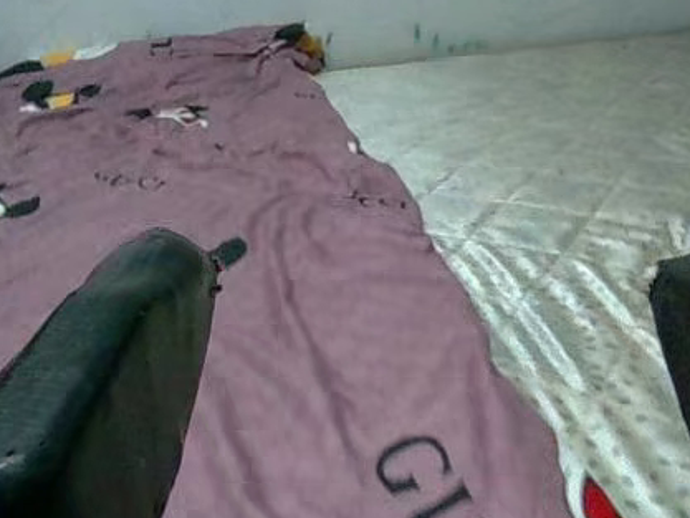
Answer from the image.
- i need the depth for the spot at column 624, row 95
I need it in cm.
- 107.4 cm.
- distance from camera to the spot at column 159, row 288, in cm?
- 8.1 cm.
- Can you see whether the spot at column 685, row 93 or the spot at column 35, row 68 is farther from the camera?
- The spot at column 35, row 68.
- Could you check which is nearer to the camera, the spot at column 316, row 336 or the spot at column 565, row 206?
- The spot at column 316, row 336.
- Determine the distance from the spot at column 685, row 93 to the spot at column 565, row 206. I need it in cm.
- 50.1 cm.
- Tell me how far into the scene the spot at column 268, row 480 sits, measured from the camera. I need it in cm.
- 39.7 cm.
